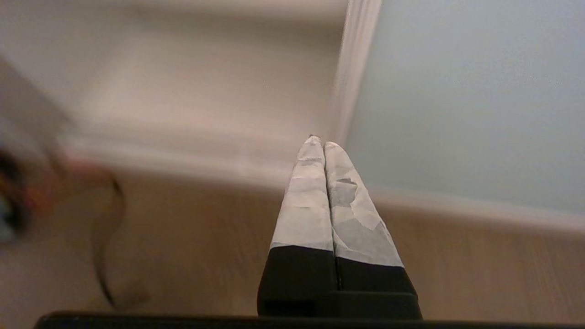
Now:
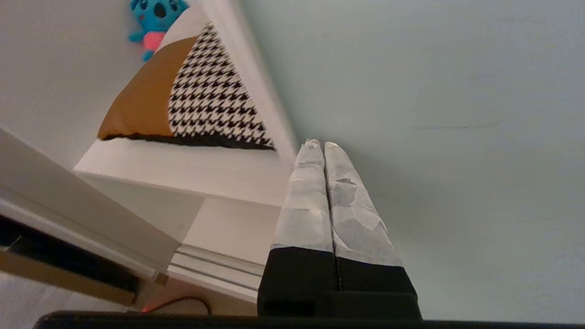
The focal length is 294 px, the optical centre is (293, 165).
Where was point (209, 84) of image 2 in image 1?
out of view
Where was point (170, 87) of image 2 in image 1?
out of view
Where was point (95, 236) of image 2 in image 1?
out of view
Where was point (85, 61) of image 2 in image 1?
out of view
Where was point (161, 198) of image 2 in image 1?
[45, 56]
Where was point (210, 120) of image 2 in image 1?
out of view
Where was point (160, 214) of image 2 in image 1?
[45, 77]
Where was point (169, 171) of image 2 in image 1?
out of view
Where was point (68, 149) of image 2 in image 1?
out of view
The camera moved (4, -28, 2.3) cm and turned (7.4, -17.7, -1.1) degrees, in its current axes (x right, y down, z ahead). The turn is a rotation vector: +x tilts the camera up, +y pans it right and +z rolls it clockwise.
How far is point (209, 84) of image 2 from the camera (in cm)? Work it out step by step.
Same point in image 1: out of view, so can't triangulate
Depth ~ 48.6 cm
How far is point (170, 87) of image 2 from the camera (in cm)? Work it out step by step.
Same point in image 1: out of view, so can't triangulate
Depth ~ 51.8 cm
